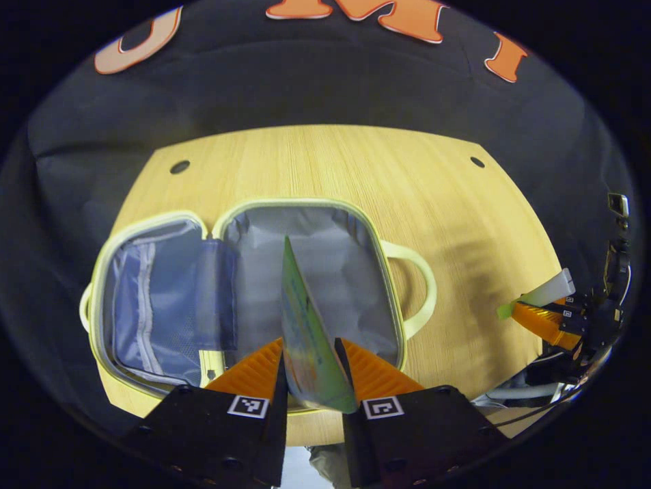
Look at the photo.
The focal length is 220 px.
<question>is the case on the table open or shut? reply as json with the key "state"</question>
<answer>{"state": "open"}</answer>
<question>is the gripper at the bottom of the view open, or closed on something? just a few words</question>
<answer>closed on a thin item</answer>
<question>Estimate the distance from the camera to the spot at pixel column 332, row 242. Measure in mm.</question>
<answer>334</answer>
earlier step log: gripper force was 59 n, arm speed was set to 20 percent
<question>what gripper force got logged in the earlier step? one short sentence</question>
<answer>the gripper force logged was 59 n.</answer>
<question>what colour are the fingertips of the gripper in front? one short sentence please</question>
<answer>the gripper's fingertips are orange.</answer>
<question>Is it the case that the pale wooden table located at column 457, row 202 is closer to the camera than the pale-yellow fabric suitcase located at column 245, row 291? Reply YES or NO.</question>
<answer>NO.</answer>
